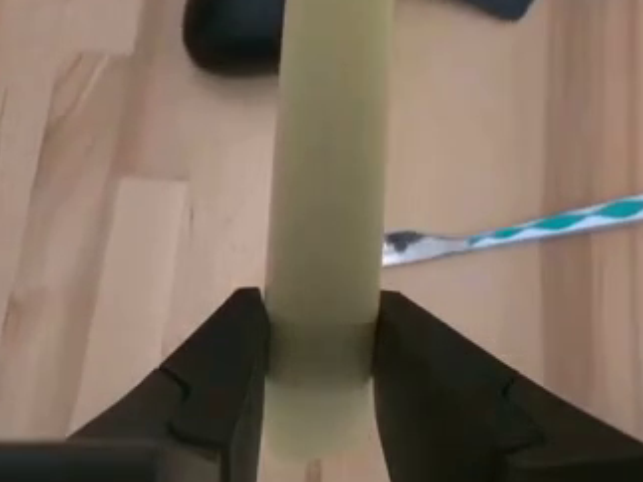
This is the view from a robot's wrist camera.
Which is closer to where the photo was taken from, the surface at [434, 299] or the utensil located at [333, 104]? The utensil located at [333, 104].
From where this photo was taken, how far away is the surface at [428, 196]? 374 millimetres.
What depth does the camera see the surface at [140, 303] at? 357 millimetres.
How much distance lies between the utensil located at [333, 104] and the surface at [190, 210], point to point? 295 millimetres.
depth of the surface at [417, 275] 365 millimetres.
Along the viewing direction, how far away is the surface at [190, 210]? 369 millimetres.
At what distance from the camera does the surface at [359, 473] appear? 344 millimetres.
